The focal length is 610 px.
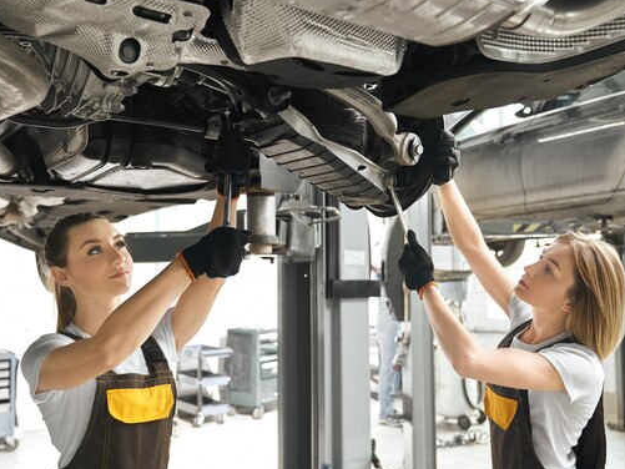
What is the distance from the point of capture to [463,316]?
531cm

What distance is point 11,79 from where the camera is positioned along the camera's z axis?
2.72 ft

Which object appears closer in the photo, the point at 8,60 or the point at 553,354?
the point at 8,60

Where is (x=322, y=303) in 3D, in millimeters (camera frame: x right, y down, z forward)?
(47, 325, 2854)

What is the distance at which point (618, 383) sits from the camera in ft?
17.7

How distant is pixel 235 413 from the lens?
5740 millimetres

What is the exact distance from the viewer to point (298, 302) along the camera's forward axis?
2.94 metres

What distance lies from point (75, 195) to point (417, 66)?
1330 millimetres

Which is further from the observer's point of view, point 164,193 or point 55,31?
point 164,193

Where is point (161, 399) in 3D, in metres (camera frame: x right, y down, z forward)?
(-0.36, 0.40, 1.47)

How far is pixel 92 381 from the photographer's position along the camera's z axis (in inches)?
55.1

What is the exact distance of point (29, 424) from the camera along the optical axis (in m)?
5.19

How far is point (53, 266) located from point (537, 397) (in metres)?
1.24

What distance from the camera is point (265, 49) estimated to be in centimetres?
93

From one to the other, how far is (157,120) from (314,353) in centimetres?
159

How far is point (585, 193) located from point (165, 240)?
7.79ft

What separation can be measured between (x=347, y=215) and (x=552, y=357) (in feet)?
5.42

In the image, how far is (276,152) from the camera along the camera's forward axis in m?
1.33

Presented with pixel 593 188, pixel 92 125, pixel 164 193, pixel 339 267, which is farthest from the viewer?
pixel 593 188

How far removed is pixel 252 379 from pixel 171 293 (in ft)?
15.0

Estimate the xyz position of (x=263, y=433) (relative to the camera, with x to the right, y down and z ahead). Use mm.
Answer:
(-403, 1652, 5050)

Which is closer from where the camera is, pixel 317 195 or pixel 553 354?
pixel 553 354

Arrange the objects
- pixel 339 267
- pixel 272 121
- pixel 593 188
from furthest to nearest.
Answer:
pixel 593 188 → pixel 339 267 → pixel 272 121
